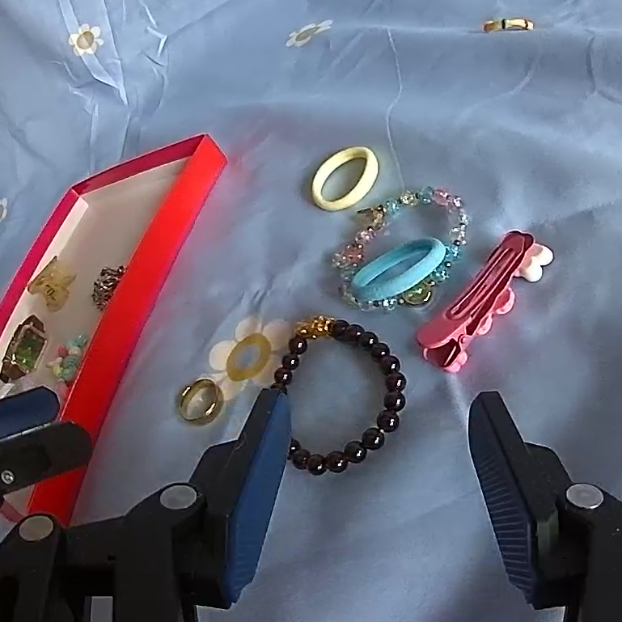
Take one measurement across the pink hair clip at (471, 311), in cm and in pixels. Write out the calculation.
True size ≈ 5.9 cm
Endpoints: (429, 362), (533, 238)
Size in pixels = √((533 - 429)² + (362 - 238)²) = 162 px
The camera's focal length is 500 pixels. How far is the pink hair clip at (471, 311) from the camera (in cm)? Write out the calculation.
Distance = focal length × true size / size in pixels = 500 × 5.9 / 162 = 18.2 cm
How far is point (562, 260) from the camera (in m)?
0.172
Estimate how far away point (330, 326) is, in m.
0.205
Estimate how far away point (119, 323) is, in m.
0.259
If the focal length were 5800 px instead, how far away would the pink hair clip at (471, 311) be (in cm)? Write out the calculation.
Distance = focal length × true size / size in pixels = 5800 × 5.9 / 162 = 211.2 cm
